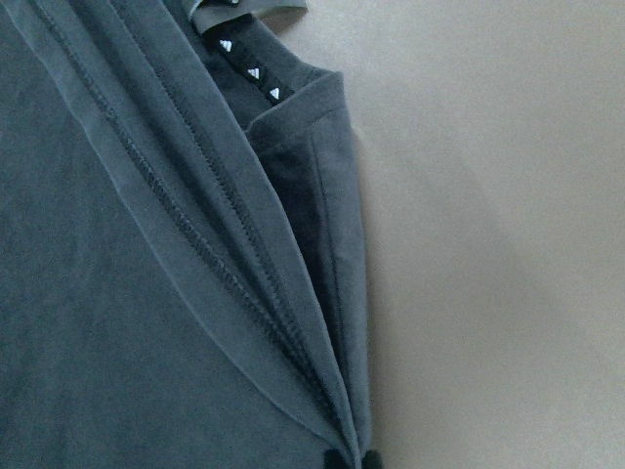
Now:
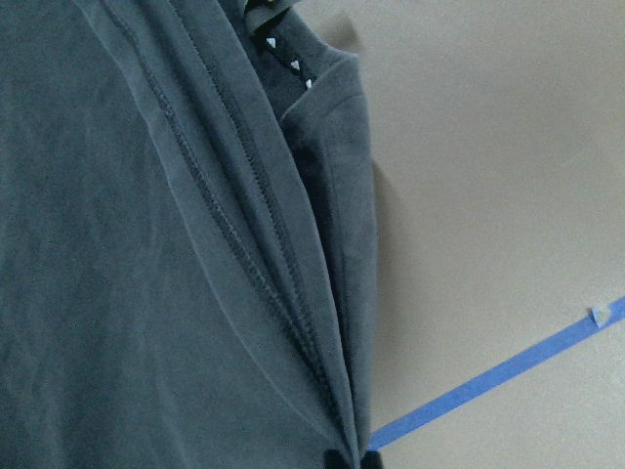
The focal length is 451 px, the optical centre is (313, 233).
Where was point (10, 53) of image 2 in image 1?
out of view
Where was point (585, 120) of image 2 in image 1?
out of view
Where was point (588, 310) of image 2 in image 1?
out of view
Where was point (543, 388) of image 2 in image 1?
out of view
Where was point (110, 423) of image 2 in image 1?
out of view
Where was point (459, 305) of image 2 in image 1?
[538, 443]
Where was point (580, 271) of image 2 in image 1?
out of view
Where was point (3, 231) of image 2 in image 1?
out of view
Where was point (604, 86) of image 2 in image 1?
out of view
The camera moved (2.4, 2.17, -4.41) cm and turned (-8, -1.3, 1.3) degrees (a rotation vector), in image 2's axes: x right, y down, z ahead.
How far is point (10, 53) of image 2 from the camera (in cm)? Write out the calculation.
Same point in image 1: out of view, so can't triangulate
Depth by eye ≈ 24.9 cm
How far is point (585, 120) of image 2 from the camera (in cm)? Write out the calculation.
Same point in image 1: out of view, so can't triangulate
Depth by eye ≈ 23.2 cm
